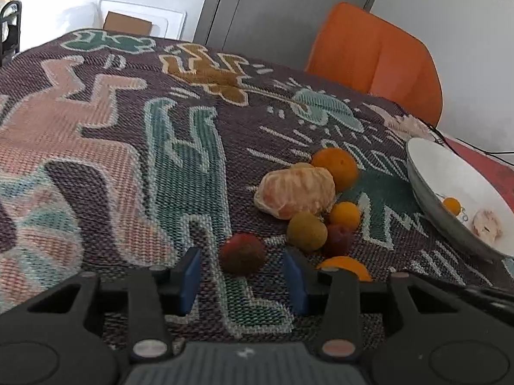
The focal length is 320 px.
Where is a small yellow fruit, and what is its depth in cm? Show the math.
Position in the image: (307, 233)
Edges: (289, 222), (324, 242)
Apparent size = √((324 - 289)² + (242 - 222)²) = 40 px
Actual size ≈ 2.8 cm
Depth = focal length · actual size / apparent size = 320 · 2.8 / 40 = 22.4 cm
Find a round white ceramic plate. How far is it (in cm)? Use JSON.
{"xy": [444, 175], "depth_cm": 37.9}
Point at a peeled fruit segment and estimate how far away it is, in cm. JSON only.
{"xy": [285, 192], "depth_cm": 22.5}
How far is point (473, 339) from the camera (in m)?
0.052
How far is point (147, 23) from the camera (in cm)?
144.1
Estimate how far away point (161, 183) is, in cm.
22.0
